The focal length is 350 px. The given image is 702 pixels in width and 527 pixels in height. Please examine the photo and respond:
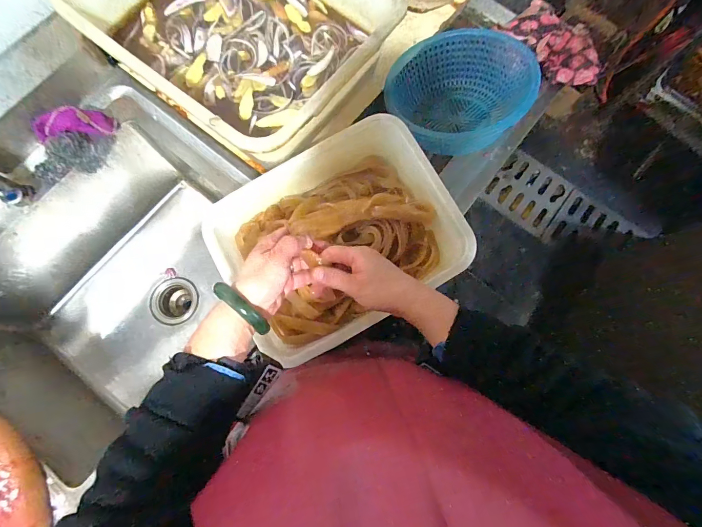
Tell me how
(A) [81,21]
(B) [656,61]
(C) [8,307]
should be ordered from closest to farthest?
1. (A) [81,21]
2. (C) [8,307]
3. (B) [656,61]

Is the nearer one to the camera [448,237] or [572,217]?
[448,237]

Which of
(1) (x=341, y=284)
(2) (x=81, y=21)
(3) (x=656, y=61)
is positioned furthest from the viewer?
(3) (x=656, y=61)

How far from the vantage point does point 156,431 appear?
0.294m

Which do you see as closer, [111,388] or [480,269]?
[111,388]

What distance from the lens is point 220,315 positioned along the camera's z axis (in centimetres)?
35.3

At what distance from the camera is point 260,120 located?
0.568 m

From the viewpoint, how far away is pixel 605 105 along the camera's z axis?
155.7cm

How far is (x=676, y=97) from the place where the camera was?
1.354 m

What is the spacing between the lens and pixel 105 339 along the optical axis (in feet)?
2.972

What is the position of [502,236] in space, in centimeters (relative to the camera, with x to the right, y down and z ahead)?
(64.7, -11.7, 148.9)

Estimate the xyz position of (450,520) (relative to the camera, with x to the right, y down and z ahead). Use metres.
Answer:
(0.051, 0.133, 0.180)

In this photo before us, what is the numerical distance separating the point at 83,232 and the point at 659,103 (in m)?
1.968

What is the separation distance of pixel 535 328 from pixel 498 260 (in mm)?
514

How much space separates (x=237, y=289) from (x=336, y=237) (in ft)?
0.720

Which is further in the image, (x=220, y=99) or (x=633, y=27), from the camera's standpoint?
(x=633, y=27)

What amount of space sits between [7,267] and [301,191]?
614 millimetres

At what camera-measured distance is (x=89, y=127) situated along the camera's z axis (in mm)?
635

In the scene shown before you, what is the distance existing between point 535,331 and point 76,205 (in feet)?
3.876

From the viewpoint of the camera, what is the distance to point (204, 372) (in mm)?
324

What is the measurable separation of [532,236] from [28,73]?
5.220ft

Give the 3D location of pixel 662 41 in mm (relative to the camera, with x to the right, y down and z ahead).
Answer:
(1121, -797, 1253)

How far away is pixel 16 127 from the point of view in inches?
24.03
